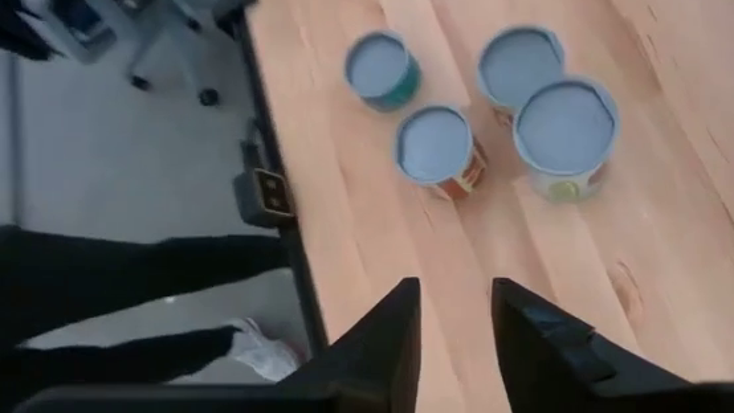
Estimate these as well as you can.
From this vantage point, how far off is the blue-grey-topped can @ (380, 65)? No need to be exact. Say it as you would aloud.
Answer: Thirty-nine centimetres.
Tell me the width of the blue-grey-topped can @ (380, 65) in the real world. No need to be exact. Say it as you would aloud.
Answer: Six centimetres.
